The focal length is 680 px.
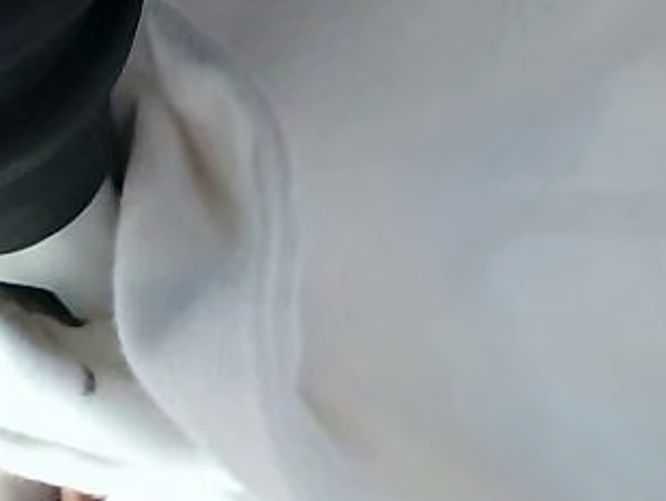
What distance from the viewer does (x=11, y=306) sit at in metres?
0.075

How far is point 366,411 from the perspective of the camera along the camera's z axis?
92mm

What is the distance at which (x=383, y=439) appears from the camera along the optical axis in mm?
93

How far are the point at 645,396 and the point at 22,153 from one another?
0.267ft

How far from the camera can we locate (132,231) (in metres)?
0.076

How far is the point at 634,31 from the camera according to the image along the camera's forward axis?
0.305 ft

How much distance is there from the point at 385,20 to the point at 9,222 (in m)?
0.054

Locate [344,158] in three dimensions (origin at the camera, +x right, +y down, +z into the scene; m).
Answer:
(0.001, -0.011, 0.085)

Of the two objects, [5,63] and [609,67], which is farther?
[609,67]

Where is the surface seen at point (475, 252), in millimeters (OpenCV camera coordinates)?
(17, 0, 91)

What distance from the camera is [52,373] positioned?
0.077 meters

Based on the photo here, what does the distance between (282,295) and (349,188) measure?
1.6 centimetres

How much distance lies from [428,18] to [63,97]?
0.163 ft

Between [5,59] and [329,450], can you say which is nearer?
[5,59]

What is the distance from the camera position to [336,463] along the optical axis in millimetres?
91

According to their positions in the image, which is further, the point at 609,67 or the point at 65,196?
the point at 609,67

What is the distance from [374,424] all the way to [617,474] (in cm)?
3.1

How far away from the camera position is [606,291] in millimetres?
95

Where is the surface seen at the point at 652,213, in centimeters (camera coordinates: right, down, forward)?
(3.8, -0.5, 9.4)

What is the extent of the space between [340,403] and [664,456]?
0.041 m

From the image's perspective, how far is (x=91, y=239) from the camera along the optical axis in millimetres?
75
